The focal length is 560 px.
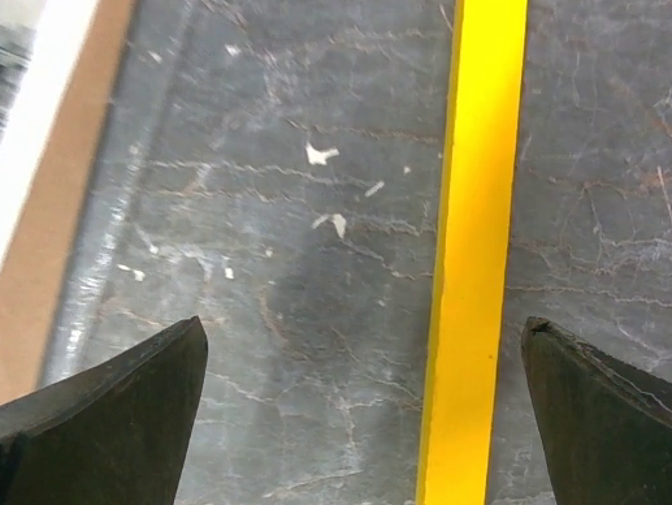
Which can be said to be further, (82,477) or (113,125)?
(113,125)

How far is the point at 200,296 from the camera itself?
0.20 m

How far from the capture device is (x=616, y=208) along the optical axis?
0.20m

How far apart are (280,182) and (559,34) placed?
111 mm

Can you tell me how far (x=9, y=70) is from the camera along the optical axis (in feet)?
0.65

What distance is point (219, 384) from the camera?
0.20 meters

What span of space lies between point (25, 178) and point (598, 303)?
20.5 centimetres

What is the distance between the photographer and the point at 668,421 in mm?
77

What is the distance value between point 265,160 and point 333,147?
0.02 meters

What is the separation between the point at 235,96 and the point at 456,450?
144 mm

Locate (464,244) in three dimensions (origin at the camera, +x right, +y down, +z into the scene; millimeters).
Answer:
(42, -3, 179)

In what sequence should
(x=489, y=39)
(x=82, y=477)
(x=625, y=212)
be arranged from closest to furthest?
1. (x=82, y=477)
2. (x=489, y=39)
3. (x=625, y=212)

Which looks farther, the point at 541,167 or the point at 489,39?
the point at 541,167

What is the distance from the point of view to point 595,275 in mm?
197

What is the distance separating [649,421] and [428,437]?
0.12 metres

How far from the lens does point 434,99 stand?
196mm

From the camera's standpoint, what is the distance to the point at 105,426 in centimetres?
9.5

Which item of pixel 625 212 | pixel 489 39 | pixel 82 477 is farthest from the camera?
pixel 625 212

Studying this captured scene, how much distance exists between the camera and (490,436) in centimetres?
19.9

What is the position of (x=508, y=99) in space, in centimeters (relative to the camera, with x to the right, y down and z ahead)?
(5.5, -4.8, 17.6)

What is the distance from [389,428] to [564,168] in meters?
0.11

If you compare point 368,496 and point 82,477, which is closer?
point 82,477

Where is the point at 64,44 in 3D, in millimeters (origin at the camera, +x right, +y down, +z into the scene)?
(-91, -70, 195)
